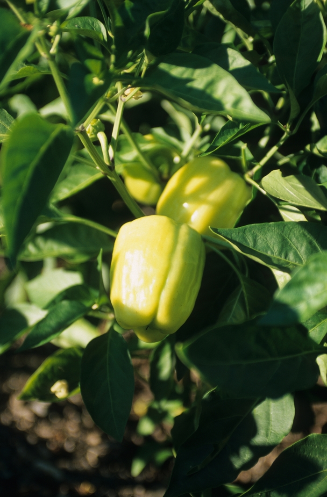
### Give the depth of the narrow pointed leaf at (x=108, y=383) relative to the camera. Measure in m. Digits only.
0.444

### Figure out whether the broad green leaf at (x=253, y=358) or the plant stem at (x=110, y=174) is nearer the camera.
broad green leaf

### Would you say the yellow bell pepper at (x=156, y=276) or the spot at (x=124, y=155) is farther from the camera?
spot at (x=124, y=155)

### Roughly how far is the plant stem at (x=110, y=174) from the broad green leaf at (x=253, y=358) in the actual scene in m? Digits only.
0.176

